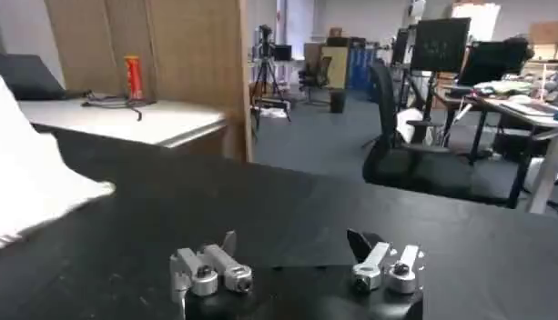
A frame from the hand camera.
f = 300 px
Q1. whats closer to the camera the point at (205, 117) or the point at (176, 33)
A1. The point at (205, 117).

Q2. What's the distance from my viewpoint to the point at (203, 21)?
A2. 1.50 meters.

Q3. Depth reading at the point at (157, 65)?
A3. 1.64 meters.

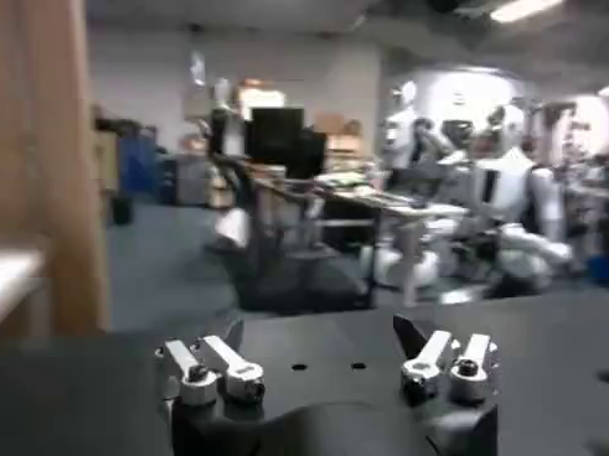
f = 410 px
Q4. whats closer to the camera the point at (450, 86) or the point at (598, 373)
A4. The point at (598, 373).

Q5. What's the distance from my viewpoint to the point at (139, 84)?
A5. 6.49 meters.

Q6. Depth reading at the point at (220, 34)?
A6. 6.64 meters.

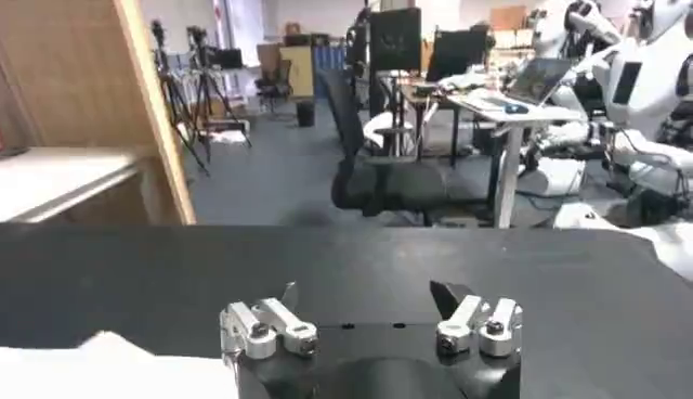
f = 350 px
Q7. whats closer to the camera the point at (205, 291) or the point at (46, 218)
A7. The point at (205, 291).

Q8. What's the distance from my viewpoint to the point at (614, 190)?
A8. 2.57 meters.

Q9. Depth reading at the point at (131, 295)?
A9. 0.46 meters.

